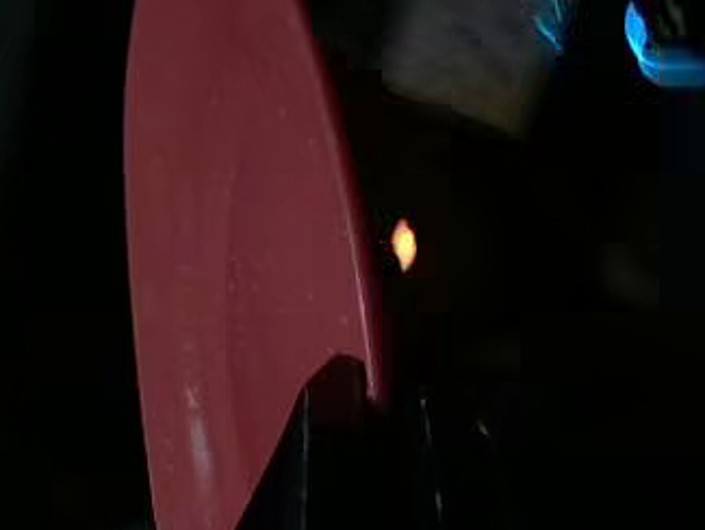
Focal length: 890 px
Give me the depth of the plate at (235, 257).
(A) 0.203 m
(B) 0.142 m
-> (A) 0.203 m
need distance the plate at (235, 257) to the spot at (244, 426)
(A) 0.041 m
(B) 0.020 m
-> (A) 0.041 m
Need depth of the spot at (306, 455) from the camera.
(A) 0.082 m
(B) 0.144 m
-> (A) 0.082 m
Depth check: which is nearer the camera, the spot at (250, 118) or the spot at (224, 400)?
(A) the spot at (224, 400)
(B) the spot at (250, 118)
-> (B) the spot at (250, 118)
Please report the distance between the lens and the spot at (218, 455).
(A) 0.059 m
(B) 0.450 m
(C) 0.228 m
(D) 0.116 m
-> (C) 0.228 m
